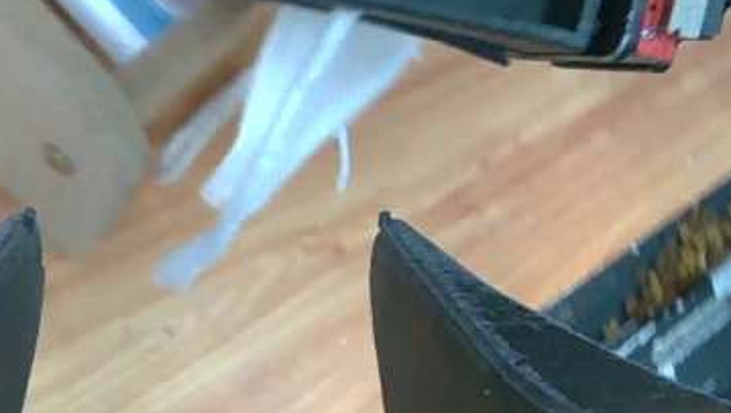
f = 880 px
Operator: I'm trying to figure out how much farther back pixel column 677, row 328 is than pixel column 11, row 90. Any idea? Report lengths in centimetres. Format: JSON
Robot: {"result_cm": 22.1}
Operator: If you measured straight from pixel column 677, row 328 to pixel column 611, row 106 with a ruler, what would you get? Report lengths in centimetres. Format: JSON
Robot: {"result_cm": 11.8}
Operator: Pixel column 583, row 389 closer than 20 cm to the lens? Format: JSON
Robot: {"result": true}
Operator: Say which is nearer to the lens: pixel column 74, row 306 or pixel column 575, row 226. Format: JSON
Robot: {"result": "pixel column 74, row 306"}
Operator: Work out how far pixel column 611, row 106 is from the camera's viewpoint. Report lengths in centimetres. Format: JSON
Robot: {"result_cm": 49.6}
